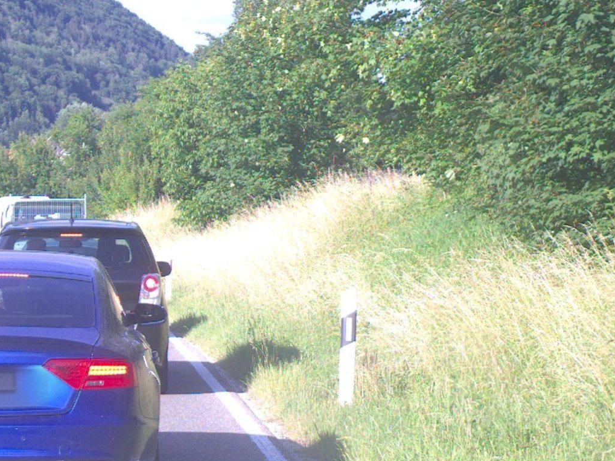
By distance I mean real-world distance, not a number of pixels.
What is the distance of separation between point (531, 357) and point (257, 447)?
3494 millimetres

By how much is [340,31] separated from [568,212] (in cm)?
1021

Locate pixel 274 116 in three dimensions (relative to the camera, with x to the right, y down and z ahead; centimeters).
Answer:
(-101, -347, 6333)

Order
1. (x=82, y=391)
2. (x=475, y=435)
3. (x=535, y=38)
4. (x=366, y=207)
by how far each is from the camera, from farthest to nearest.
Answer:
(x=366, y=207), (x=535, y=38), (x=475, y=435), (x=82, y=391)

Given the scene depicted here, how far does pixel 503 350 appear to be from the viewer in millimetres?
17233

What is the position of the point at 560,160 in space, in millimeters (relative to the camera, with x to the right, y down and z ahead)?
(3352, -919, 27605)

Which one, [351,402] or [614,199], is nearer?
[351,402]

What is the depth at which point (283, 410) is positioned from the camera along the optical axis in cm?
1728

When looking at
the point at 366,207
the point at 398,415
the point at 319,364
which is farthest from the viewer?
the point at 366,207

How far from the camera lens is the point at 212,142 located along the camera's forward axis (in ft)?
233

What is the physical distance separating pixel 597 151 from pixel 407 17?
34.9 feet

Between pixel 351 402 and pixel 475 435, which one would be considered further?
pixel 351 402

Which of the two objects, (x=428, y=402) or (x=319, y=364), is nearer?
(x=428, y=402)

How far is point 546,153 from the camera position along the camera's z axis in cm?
2765

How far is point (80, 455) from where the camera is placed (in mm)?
9472

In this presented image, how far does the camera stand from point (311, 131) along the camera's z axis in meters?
64.6

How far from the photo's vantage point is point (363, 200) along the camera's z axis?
5402cm

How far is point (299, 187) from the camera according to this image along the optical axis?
64.2 m

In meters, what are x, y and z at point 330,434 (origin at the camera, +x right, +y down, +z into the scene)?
(0.17, 1.46, 14.89)

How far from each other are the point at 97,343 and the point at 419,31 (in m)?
24.7

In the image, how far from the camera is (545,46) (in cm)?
2691

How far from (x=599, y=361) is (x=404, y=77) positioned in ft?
67.1

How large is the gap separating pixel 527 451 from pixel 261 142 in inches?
2019
